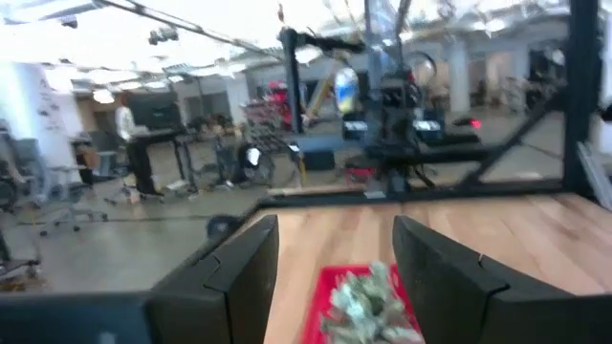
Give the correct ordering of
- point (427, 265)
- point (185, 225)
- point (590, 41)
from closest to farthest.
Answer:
point (427, 265) < point (590, 41) < point (185, 225)

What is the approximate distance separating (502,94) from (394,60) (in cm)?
394.7

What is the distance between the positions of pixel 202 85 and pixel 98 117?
1726 millimetres

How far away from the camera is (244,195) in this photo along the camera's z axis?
3836 millimetres

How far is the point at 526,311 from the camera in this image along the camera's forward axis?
0.050 m

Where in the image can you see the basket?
(320,311)

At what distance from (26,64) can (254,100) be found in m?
3.051

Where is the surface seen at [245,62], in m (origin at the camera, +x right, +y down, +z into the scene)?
(-0.904, -1.612, 4.414)

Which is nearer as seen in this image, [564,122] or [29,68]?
[564,122]

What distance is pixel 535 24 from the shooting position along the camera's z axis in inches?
137.61

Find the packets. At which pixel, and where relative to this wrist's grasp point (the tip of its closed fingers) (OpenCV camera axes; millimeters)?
[368, 301], offset (49, 105, 196)

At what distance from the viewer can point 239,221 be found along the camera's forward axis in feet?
2.181

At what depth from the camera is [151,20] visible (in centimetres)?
422.7

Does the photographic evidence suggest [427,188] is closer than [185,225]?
Yes

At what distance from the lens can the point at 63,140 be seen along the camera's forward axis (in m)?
4.425

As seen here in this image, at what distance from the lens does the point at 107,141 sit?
14.056 ft

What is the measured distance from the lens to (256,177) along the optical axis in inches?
162.06

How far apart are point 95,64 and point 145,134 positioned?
60.24 inches

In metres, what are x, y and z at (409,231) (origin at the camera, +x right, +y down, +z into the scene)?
(0.030, 0.017, 0.092)
